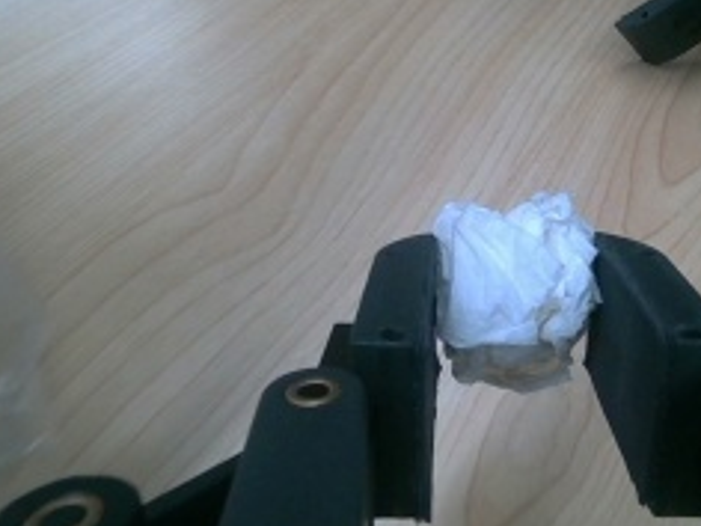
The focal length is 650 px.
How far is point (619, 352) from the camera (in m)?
0.088
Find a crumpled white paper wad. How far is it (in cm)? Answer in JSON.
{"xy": [512, 286], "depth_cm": 9.3}
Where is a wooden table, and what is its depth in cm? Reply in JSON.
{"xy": [188, 120], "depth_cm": 21.7}
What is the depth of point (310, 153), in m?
0.211
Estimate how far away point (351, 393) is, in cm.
7.0
